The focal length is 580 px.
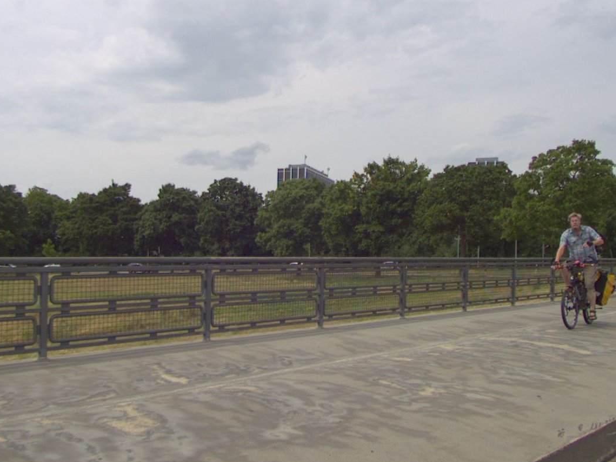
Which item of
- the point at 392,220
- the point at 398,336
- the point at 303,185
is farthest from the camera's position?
the point at 303,185

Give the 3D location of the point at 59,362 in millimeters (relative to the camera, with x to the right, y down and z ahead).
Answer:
(-15446, 7875, 34675)

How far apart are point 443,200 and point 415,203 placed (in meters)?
4.12

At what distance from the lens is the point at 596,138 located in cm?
4907

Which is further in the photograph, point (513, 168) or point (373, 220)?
point (373, 220)

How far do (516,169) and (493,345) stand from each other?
177 ft

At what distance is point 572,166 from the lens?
151 feet

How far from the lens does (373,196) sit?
6295 cm

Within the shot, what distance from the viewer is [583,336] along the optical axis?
9.24 m

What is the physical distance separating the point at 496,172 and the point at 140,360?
38.9 m

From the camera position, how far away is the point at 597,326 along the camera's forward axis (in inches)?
411

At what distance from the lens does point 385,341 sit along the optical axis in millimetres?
8052

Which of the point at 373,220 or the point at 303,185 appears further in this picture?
the point at 303,185

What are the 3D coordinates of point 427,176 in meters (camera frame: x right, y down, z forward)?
(13.38, -5.87, 68.76)

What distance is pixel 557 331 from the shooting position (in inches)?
377

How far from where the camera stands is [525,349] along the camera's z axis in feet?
25.9

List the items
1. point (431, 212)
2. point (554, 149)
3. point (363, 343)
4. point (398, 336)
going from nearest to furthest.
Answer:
point (363, 343), point (398, 336), point (554, 149), point (431, 212)

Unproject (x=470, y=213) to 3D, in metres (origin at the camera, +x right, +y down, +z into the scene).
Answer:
(14.98, -1.53, 56.60)

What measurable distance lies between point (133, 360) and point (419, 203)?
39250mm

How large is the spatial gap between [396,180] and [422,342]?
59850mm

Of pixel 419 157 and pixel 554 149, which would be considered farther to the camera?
pixel 419 157

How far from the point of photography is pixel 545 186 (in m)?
46.8

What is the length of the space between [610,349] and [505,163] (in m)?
53.0
